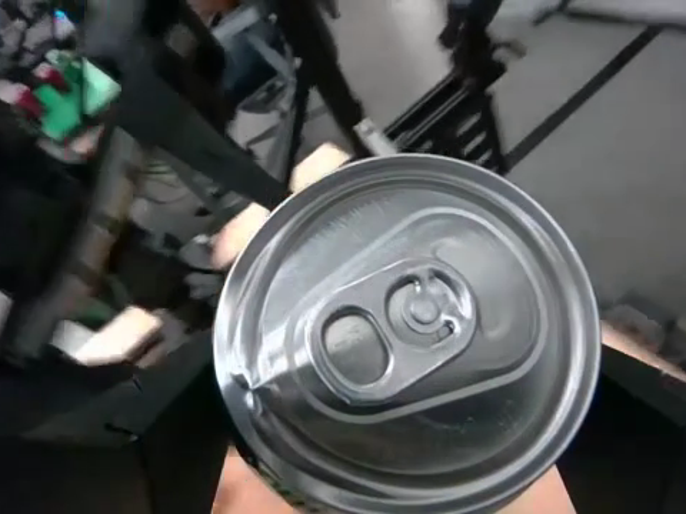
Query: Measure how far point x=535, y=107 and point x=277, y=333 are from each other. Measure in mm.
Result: 2298 mm.
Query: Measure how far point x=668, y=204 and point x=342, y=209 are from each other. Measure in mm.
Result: 1826 mm.
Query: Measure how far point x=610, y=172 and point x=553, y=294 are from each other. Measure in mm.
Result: 1914 mm.
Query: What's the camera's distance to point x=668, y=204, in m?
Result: 1.542 m.
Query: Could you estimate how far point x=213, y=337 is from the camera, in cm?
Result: 8.2 cm.
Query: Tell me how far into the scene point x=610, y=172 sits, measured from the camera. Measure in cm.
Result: 170.7 cm.
